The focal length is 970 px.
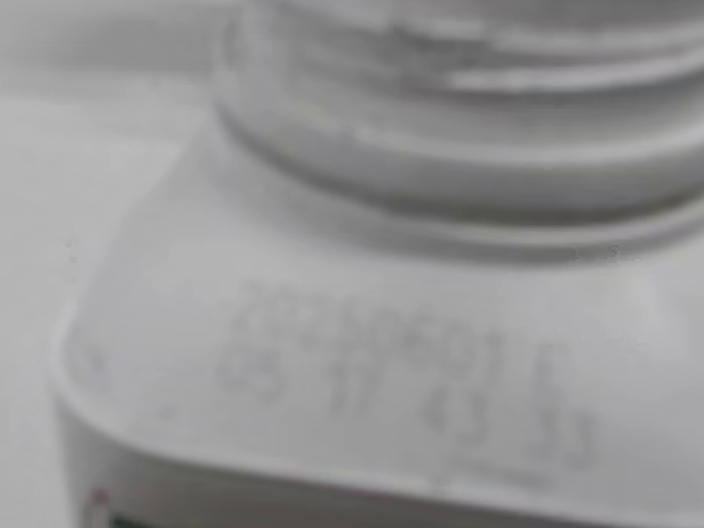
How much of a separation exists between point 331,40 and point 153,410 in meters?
0.21

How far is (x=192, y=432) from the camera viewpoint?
198mm

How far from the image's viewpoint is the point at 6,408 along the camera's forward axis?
8.04 inches

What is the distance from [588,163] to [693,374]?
108 millimetres

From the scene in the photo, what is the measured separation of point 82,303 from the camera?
237 mm

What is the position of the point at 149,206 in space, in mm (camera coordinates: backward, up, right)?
(-278, 16, -57)

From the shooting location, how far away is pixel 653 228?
0.28 metres

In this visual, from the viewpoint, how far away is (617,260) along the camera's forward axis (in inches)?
10.28

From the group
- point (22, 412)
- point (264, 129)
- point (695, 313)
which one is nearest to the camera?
point (22, 412)

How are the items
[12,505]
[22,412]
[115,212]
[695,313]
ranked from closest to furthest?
[12,505] → [22,412] → [695,313] → [115,212]

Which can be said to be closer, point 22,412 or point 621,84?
point 22,412

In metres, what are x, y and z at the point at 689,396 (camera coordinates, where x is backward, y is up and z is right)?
(-0.213, -0.029, 0.075)

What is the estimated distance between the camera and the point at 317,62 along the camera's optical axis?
36.7 centimetres

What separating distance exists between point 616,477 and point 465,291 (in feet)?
0.23

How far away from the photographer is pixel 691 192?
0.30 m

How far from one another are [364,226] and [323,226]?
0.038ft

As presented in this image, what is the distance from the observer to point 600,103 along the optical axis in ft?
1.15

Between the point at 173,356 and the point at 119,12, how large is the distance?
0.790 feet

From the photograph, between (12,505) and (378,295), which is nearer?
(12,505)

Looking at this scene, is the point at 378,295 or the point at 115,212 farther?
the point at 115,212

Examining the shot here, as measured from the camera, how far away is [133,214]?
274mm

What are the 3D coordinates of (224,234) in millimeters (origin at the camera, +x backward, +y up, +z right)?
(-265, 8, -34)

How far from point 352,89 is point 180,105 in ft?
0.20
